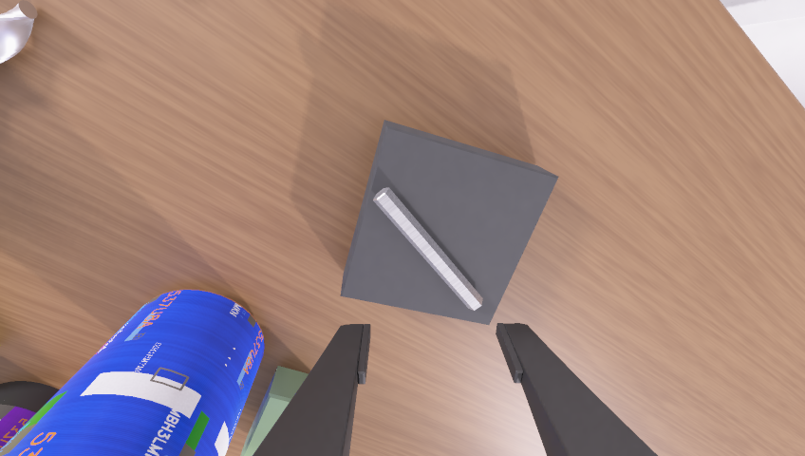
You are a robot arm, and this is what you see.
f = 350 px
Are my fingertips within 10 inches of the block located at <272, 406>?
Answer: yes
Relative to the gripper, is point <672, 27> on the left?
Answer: no
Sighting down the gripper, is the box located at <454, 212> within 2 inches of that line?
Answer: yes
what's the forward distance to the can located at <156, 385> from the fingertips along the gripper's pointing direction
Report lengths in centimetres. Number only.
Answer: 0.8
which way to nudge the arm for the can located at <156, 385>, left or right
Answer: left
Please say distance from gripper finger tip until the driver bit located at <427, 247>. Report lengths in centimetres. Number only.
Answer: 4.8
